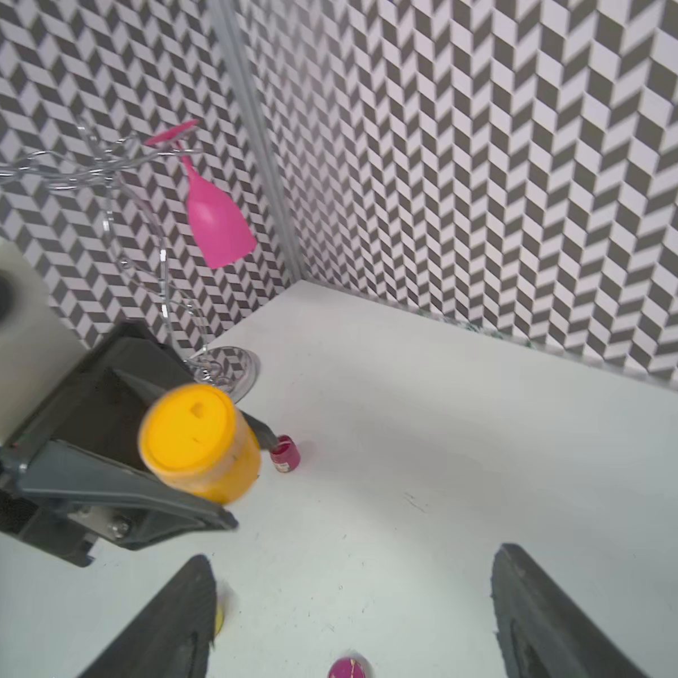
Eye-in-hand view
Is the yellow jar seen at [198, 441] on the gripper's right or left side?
left

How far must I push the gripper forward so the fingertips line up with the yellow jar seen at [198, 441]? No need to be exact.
~0.04 meters

